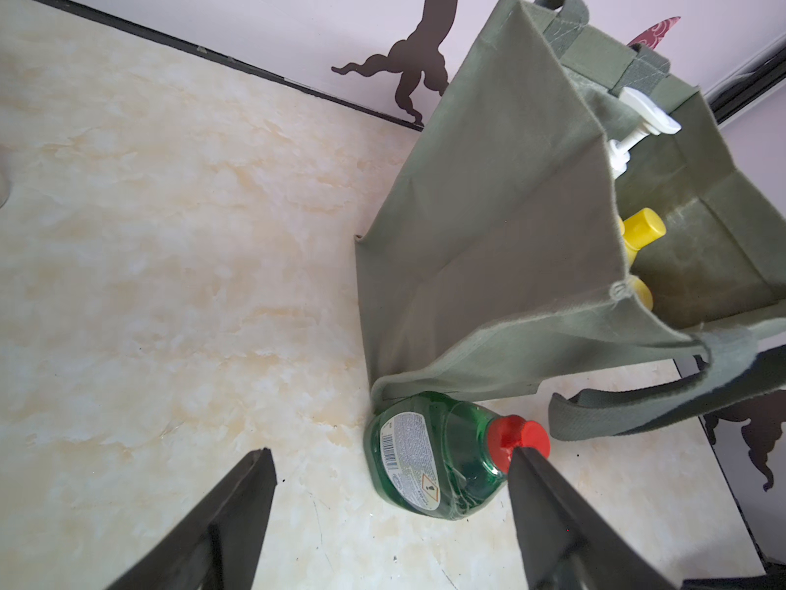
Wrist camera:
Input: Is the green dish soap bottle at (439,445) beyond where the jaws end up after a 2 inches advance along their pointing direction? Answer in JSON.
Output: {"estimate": true}
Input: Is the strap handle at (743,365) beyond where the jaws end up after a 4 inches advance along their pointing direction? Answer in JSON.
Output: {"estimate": false}
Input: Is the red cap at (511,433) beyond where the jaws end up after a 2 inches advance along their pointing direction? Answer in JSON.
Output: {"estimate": true}
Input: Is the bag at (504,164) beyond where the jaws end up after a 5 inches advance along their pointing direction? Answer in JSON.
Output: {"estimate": true}
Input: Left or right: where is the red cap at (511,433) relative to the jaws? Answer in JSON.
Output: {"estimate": "right"}
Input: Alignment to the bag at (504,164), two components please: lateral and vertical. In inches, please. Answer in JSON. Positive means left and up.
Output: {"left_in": -3.1, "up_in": 2.1}
